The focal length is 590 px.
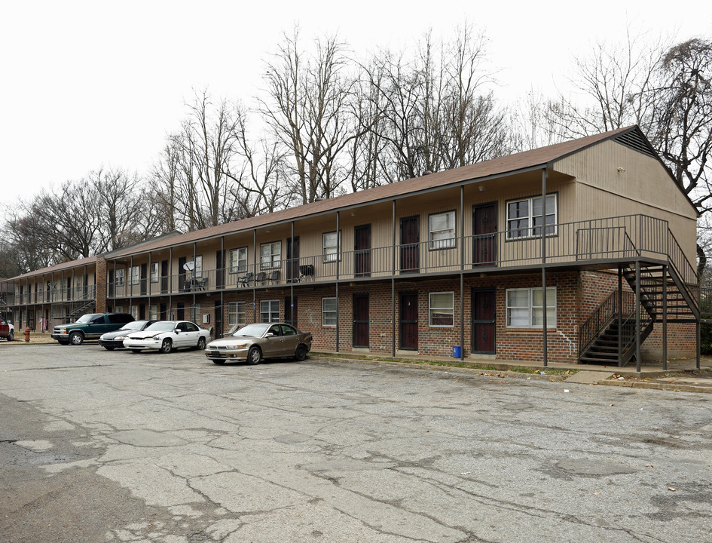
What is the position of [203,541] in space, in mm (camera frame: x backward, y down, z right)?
(-4273, 1959, -1104)

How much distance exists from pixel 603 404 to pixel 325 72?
34.3 m

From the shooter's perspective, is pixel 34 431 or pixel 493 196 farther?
pixel 493 196

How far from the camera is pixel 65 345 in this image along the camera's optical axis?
101ft

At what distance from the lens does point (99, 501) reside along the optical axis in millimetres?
5176

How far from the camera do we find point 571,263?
50.6ft

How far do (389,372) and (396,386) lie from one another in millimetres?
3250

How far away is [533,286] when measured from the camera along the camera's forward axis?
17.8 metres

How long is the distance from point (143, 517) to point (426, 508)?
2.34 metres

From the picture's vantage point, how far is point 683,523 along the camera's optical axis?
4625mm

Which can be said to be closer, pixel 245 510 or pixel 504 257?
pixel 245 510

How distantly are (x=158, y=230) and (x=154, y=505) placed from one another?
60.1 metres

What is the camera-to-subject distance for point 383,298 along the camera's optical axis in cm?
2238

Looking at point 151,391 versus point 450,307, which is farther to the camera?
point 450,307

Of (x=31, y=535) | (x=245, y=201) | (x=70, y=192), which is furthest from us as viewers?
(x=70, y=192)

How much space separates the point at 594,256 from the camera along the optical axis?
55.3 feet

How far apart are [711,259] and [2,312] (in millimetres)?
68384

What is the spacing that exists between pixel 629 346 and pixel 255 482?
1387 cm

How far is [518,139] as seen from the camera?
38.5m

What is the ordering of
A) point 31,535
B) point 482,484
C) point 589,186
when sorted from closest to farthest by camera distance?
point 31,535 → point 482,484 → point 589,186

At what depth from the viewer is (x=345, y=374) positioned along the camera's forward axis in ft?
53.0

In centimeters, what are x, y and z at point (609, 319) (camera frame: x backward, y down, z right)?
(-1786, 145, 767)

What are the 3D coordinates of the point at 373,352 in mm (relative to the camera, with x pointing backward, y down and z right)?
(-22516, 3095, 662)
